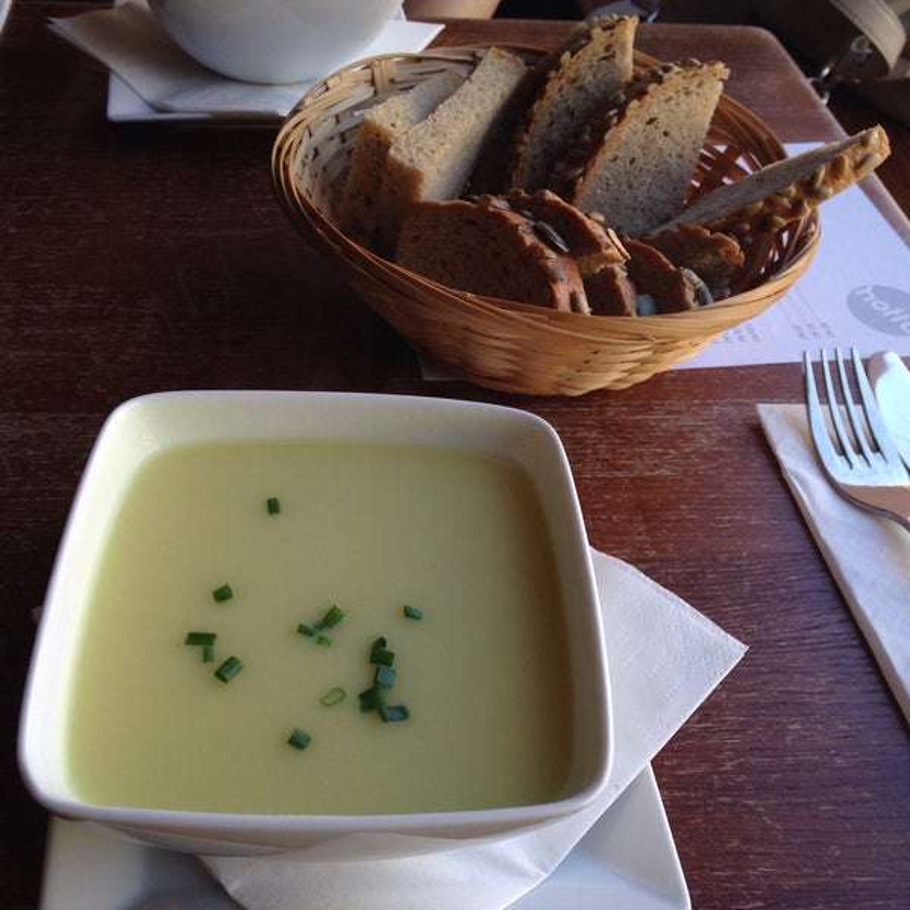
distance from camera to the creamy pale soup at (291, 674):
0.36 m
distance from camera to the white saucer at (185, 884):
0.34 m
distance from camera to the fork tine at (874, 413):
0.48 m
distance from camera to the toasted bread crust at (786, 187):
0.49 m
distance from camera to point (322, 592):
0.38 m
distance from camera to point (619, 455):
0.47 m
